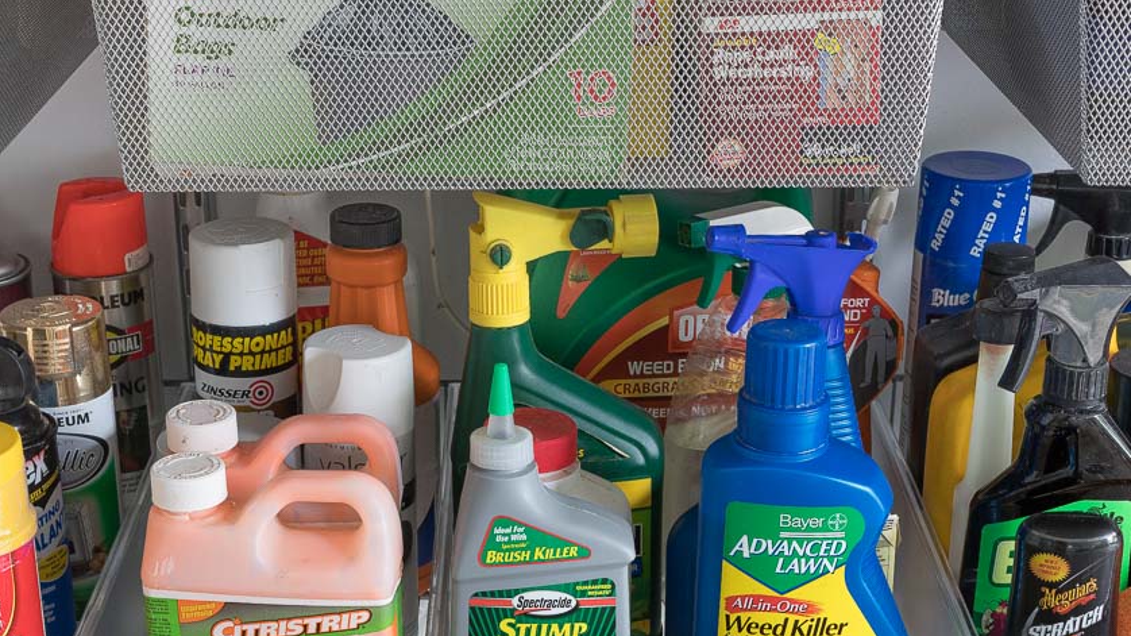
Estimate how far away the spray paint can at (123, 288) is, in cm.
111.7
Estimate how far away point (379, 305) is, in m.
1.045
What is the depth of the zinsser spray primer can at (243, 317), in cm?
102.8
